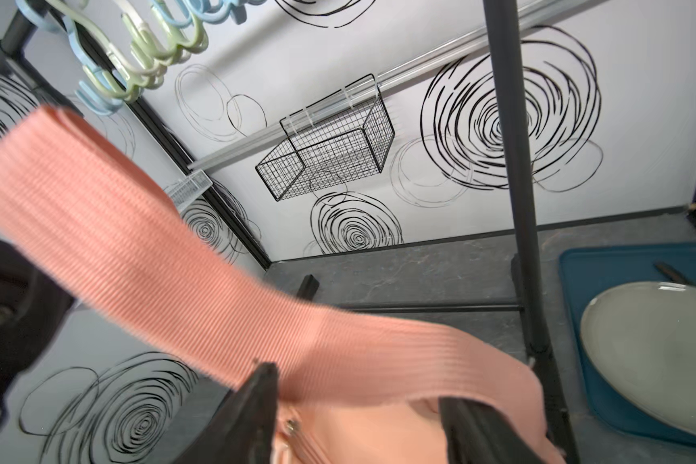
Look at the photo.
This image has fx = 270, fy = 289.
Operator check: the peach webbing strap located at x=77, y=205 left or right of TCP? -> Confirmed: left.
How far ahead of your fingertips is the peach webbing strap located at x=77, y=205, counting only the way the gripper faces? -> 27 millimetres more.
